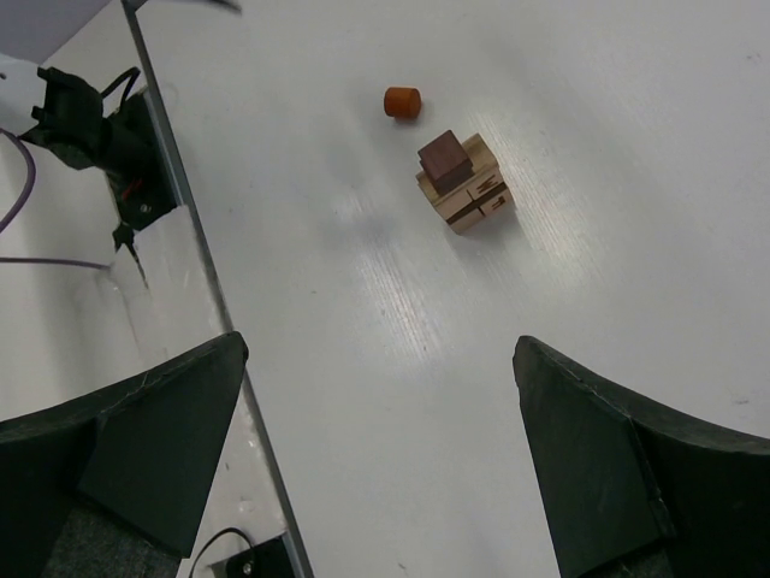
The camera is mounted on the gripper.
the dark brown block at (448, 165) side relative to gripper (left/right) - right
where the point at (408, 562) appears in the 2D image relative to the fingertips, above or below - below
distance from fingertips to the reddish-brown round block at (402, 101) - 38.3 centimeters
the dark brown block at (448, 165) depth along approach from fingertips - 20.3 centimeters
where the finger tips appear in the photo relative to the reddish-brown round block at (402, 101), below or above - below
